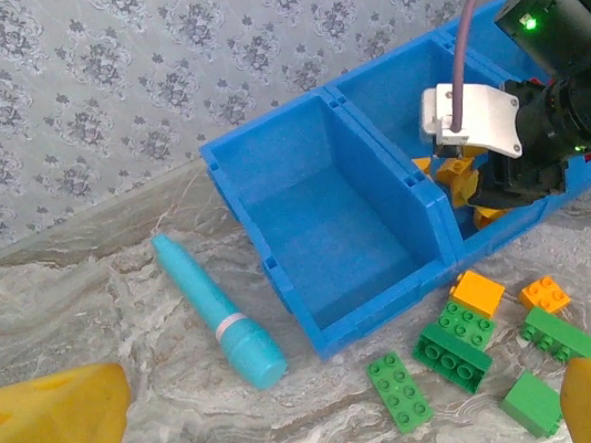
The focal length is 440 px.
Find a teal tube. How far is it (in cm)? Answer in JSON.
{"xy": [250, 349], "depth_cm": 39.4}
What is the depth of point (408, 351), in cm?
41.7
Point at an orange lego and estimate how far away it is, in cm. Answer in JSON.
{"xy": [543, 294], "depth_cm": 40.9}
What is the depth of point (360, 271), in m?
0.470
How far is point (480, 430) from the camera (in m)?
0.369
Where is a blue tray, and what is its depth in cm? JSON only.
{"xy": [356, 235], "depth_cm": 49.5}
